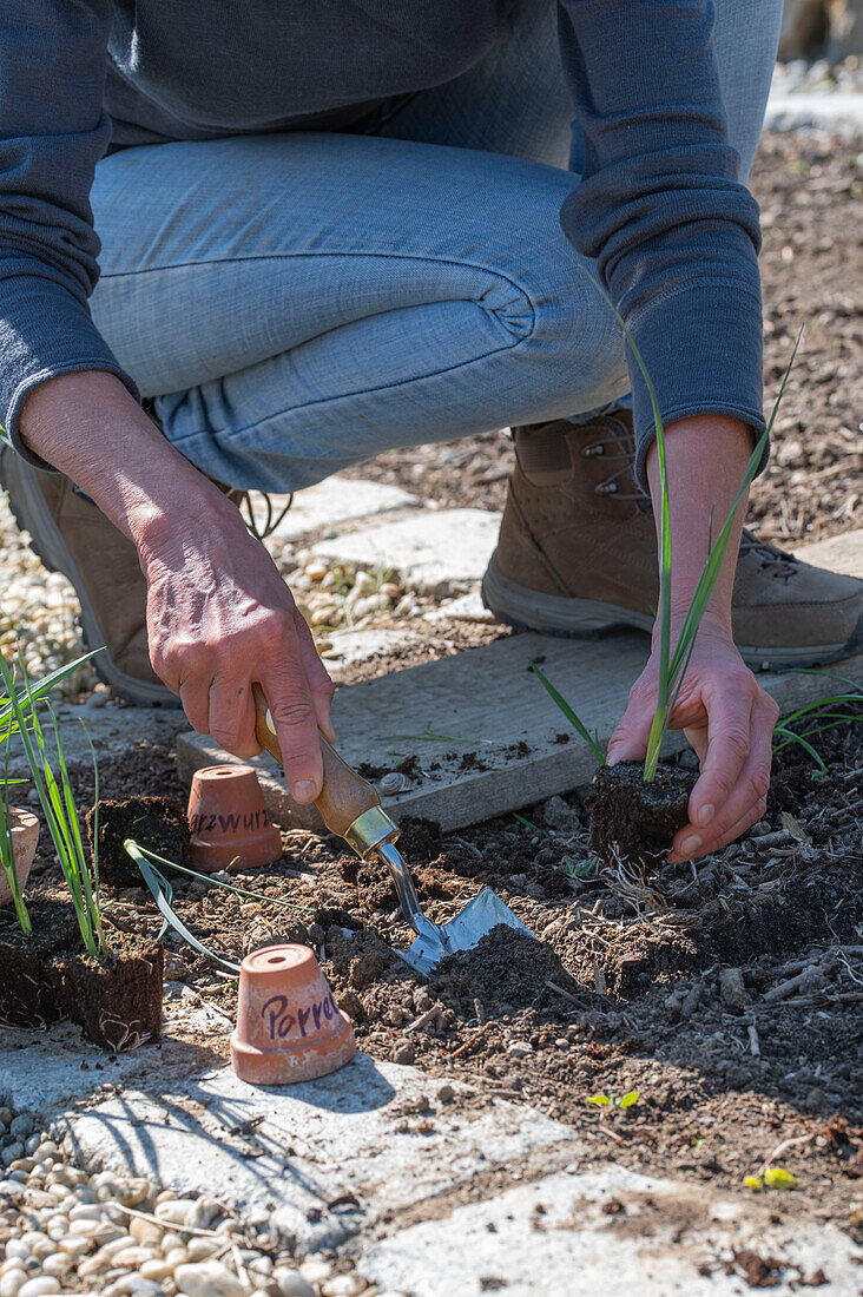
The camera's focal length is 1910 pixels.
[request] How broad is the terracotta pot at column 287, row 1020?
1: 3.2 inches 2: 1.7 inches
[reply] 1
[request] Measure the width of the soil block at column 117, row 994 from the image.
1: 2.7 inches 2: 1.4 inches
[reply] 1
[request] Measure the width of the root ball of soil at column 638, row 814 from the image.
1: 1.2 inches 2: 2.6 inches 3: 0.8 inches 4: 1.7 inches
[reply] 2
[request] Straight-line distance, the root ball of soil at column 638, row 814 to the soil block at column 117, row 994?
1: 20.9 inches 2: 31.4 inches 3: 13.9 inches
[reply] 3
